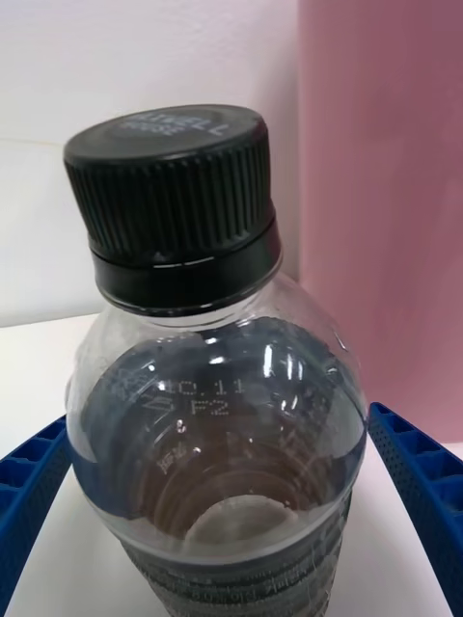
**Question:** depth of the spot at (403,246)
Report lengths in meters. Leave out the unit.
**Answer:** 0.14

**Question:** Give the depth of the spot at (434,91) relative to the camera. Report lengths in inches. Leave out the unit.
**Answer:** 4

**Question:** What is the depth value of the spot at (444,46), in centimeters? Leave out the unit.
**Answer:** 10

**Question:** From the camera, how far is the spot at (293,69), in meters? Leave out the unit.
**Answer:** 0.23

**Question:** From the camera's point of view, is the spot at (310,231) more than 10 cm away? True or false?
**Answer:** true

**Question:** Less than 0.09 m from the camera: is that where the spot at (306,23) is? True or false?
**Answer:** false

